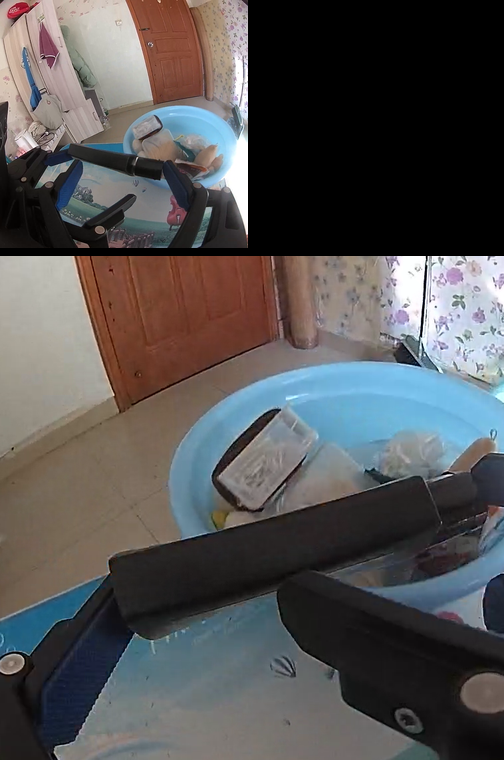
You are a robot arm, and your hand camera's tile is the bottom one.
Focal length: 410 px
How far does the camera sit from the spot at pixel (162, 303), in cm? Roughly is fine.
149 cm

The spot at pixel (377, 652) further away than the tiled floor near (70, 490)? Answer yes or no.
No

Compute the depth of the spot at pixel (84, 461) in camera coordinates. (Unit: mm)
1433 mm

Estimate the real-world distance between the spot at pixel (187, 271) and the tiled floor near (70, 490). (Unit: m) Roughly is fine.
0.98 m

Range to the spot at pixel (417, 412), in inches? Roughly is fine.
13 in

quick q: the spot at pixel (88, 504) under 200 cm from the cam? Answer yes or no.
Yes

